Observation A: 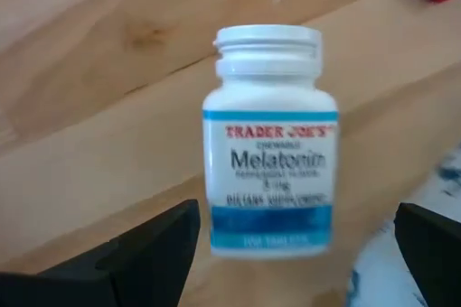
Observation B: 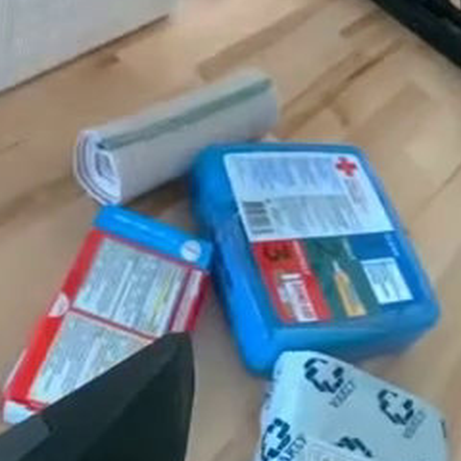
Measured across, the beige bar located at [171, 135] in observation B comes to 5 centimeters.
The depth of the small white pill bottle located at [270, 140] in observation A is 10 centimeters.
